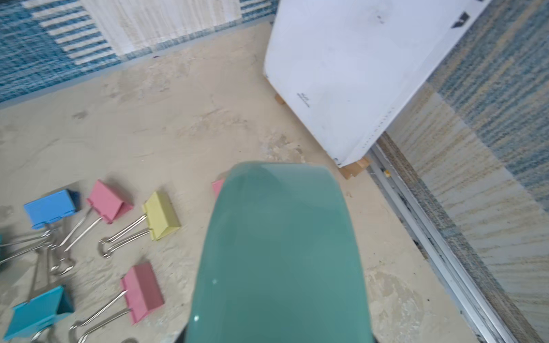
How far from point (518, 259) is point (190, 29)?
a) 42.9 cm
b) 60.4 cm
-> b)
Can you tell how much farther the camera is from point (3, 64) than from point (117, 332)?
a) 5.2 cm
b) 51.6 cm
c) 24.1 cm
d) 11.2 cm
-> d)
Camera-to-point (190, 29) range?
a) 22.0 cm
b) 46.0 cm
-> b)
